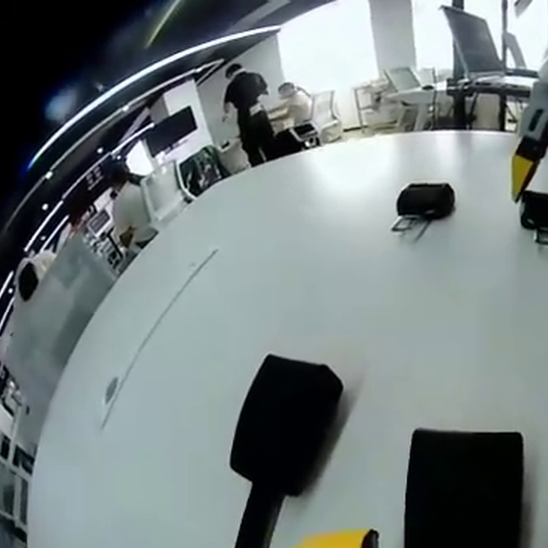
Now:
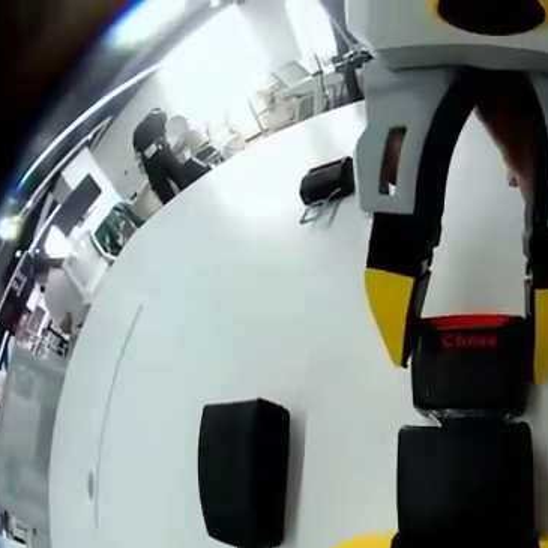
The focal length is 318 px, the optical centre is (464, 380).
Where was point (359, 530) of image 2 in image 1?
[376, 502]
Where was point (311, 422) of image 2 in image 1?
[360, 399]
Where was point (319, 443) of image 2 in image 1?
[363, 419]
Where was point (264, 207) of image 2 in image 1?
[358, 203]
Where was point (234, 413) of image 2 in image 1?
[295, 370]
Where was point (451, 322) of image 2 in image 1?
moved
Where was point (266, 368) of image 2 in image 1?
[330, 343]
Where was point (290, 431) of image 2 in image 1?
[339, 401]
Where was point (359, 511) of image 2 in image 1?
[382, 485]
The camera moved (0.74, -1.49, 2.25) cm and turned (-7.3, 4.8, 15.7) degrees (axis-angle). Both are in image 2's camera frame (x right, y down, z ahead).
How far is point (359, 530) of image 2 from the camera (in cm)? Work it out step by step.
Same point in image 1: (376, 502)
Lens distortion: too large to triangulate
Depth ≈ 12.8 cm
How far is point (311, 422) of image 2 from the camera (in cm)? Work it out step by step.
Same point in image 1: (360, 399)
Lens distortion: too large to triangulate
Depth ≈ 15.1 cm
